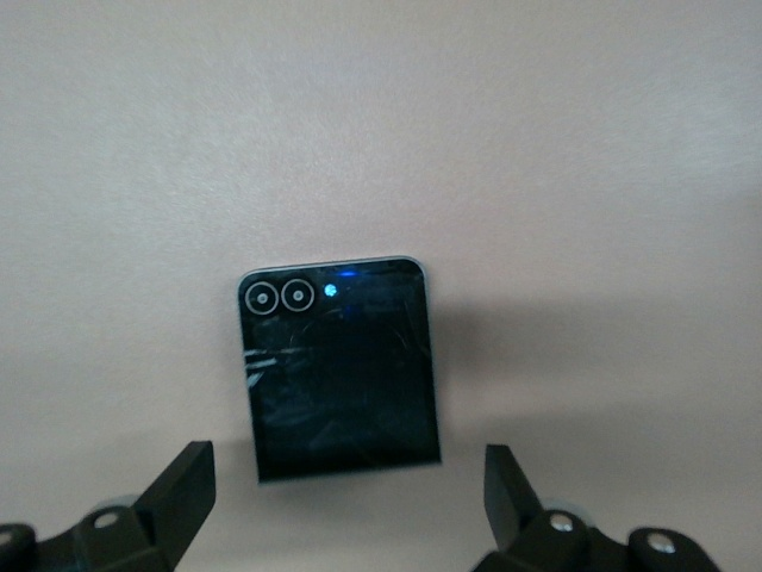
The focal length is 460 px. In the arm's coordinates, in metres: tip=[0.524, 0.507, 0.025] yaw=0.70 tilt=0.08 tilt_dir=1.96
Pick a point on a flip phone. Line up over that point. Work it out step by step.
Flip phone: pixel (339, 370)
Spot straight below the gripper: (355, 433)
Offset right in the image ≈ -0.006 m
Offset up in the image ≈ 0.026 m
Image right, in the arm's axes = (cos(yaw), sin(yaw)) = (cos(0.70), sin(0.70)) = (0.765, 0.644)
Image up, in the arm's axes = (-sin(yaw), cos(yaw)) = (-0.644, 0.765)
Move = offset right × image right + offset up × image up = -0.006 × (0.765, 0.644) + 0.026 × (-0.644, 0.765) = (-0.021, 0.016) m
Target = tip + move = (0.524, 0.507) + (-0.021, 0.016) = (0.503, 0.523) m
Distance to move = √((-0.021)² + 0.016²) = 0.026 m
Lined up already (within 0.02 m)? 0.026 ≥ 0.02, so no
